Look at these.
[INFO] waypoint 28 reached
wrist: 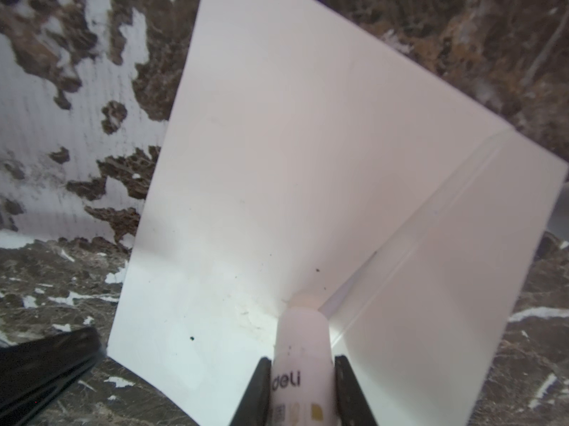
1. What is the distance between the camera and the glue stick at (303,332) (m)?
Roughly 0.090 m.
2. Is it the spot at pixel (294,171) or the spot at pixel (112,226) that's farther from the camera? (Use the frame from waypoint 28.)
It's the spot at pixel (112,226).
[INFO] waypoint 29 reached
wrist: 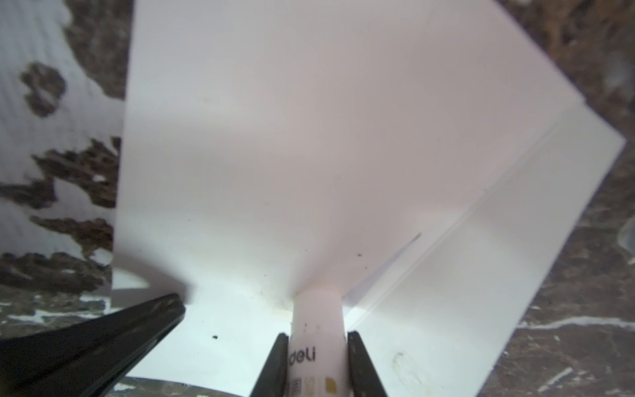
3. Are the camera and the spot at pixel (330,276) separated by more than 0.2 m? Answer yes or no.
no
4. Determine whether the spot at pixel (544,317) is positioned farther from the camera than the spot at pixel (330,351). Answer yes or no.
yes
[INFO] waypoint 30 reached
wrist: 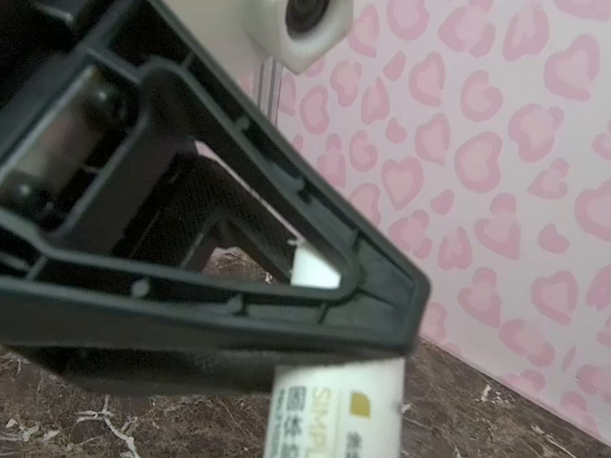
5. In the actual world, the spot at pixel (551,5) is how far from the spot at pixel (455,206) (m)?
Roughly 0.241 m.
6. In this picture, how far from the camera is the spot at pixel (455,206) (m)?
The spot at pixel (455,206) sits about 0.647 m away.
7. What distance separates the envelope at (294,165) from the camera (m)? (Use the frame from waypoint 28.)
I'd say 0.105 m.
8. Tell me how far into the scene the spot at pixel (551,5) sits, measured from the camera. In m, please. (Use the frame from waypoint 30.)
It's about 0.555 m away.
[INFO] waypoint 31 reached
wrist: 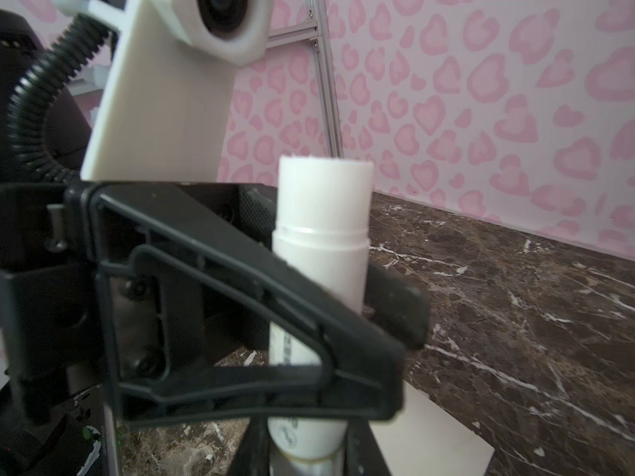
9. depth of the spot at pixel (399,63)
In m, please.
Roughly 0.600 m.
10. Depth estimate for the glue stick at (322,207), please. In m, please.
Roughly 0.058 m.
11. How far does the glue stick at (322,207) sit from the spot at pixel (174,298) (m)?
0.051 m or so.
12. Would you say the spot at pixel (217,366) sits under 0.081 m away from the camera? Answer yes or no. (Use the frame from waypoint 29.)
no
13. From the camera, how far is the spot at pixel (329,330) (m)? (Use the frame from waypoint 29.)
Roughly 0.084 m.
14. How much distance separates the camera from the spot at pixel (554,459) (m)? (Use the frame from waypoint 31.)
The camera is 0.266 m from the spot at pixel (554,459).
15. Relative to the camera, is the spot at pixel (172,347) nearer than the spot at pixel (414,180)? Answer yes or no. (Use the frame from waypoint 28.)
no
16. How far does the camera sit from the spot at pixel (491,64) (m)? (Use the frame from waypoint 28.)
0.086 m from the camera.
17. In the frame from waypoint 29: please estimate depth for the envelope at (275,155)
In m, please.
Approximately 0.067 m.
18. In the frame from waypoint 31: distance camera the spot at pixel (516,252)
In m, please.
It's about 0.486 m away.
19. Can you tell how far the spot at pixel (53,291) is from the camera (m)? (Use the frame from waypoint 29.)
0.097 m or so.
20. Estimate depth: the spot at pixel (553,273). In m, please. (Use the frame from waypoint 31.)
It's about 0.435 m away.
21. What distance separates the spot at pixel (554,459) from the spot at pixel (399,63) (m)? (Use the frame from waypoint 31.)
Roughly 0.652 m in a straight line.
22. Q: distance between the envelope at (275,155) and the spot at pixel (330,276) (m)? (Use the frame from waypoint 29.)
About 0.055 m, straight-line.
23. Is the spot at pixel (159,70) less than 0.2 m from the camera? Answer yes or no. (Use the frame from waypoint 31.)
yes
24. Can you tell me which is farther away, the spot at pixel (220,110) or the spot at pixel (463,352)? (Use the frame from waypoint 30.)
Farther: the spot at pixel (463,352)
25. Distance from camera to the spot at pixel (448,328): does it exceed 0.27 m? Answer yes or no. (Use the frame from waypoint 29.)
no
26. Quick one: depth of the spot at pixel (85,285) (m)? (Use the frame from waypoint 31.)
0.073 m from the camera.
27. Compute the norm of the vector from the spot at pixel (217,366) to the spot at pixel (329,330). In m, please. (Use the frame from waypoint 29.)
Straight line: 0.094 m.
